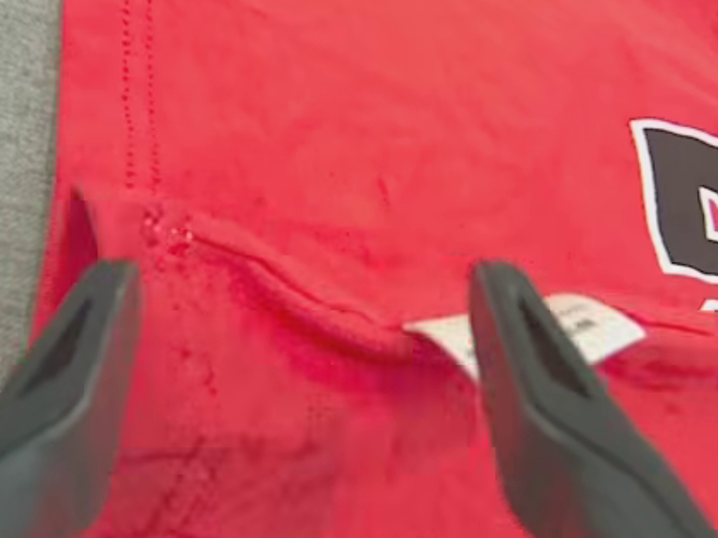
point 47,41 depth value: 0.145 metres
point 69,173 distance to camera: 0.133 metres
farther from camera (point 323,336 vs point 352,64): point 352,64
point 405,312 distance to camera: 0.155 metres
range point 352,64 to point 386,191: 0.030 metres
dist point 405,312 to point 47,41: 0.081 metres
